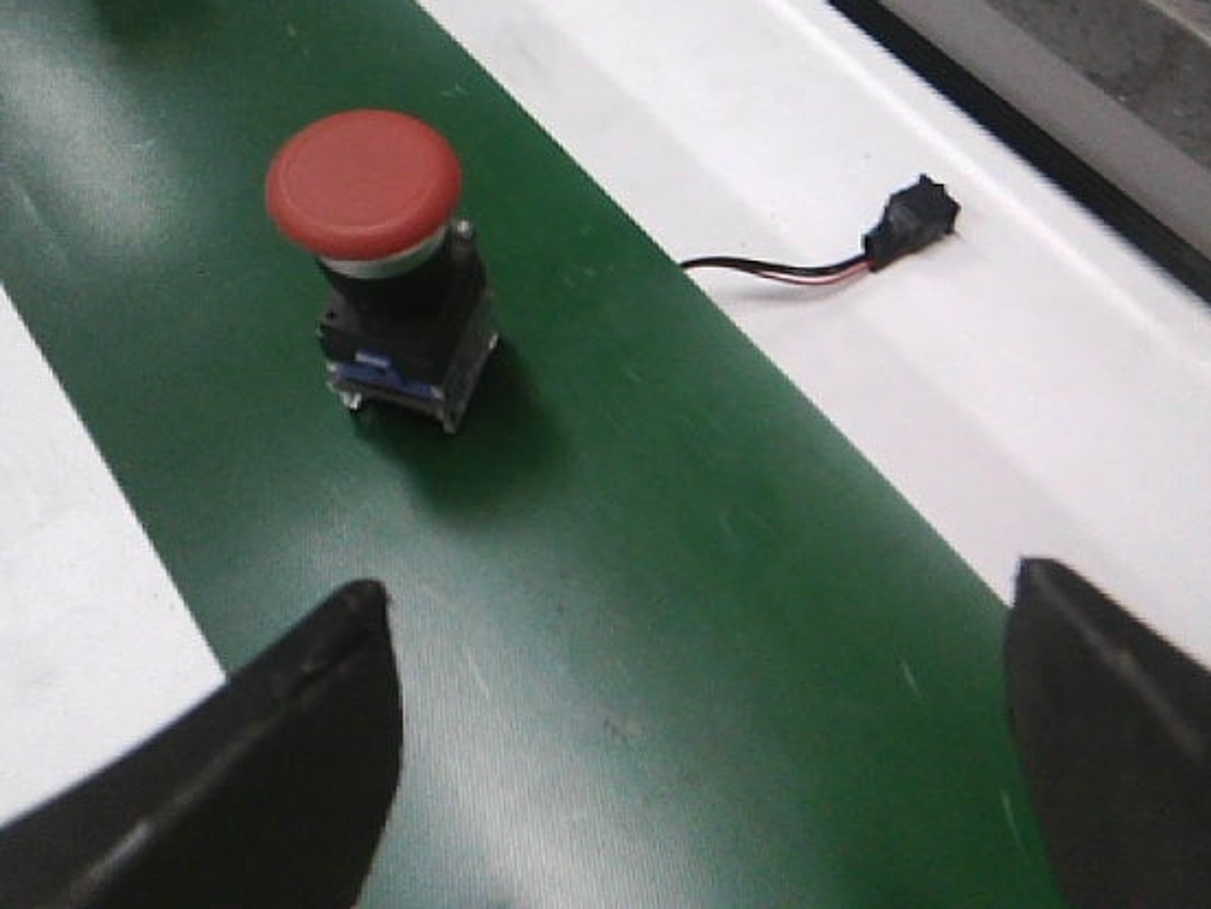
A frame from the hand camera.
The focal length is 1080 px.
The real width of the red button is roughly 3.8 cm.
